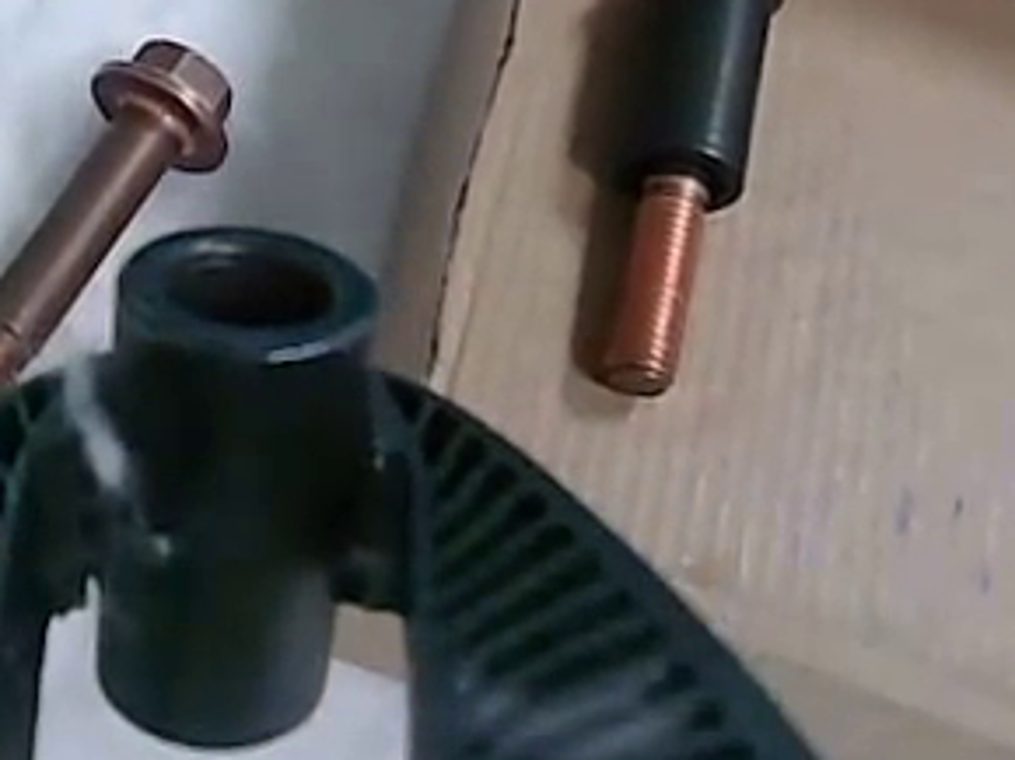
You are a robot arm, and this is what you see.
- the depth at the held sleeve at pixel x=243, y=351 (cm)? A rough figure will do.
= 11
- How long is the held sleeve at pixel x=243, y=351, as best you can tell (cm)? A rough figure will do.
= 4
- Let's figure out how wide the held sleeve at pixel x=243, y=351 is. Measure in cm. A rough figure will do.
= 2
